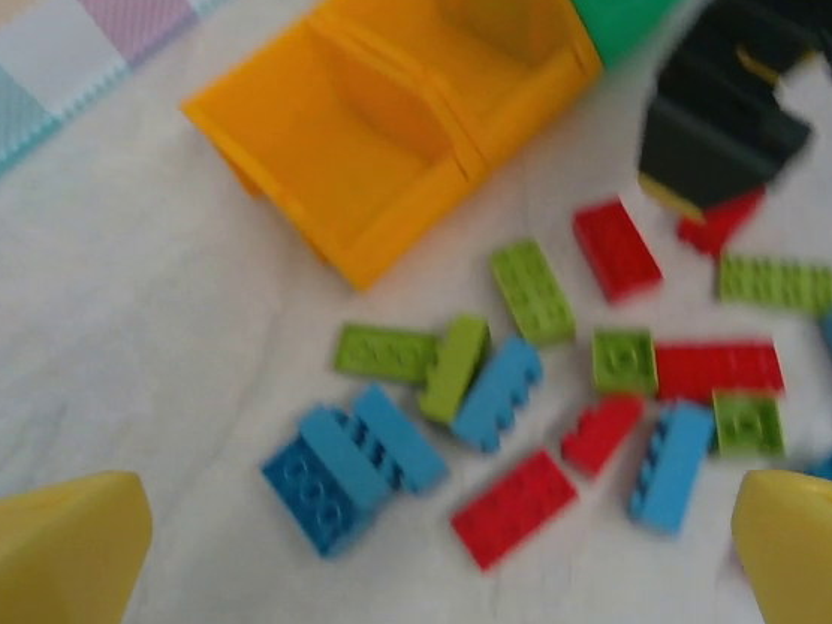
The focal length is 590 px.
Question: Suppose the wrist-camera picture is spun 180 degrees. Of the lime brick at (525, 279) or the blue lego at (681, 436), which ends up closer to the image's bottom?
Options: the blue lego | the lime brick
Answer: the lime brick

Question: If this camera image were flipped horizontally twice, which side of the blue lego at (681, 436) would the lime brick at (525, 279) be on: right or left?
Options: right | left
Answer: left

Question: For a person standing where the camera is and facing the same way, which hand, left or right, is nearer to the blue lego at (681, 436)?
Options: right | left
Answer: right

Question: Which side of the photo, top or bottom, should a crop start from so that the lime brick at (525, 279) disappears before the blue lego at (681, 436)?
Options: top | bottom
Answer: top

